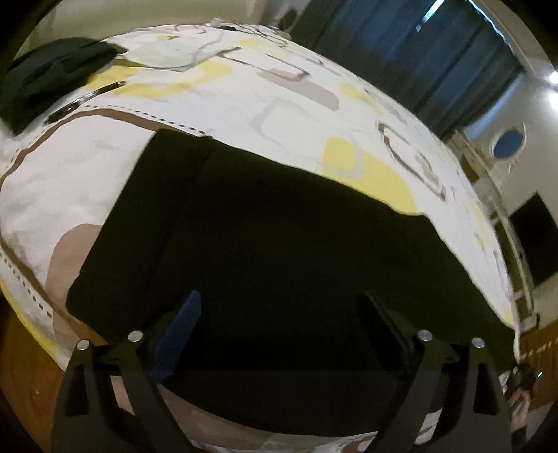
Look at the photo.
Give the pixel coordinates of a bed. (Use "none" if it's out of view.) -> (244, 91)
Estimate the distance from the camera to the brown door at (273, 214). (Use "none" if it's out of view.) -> none
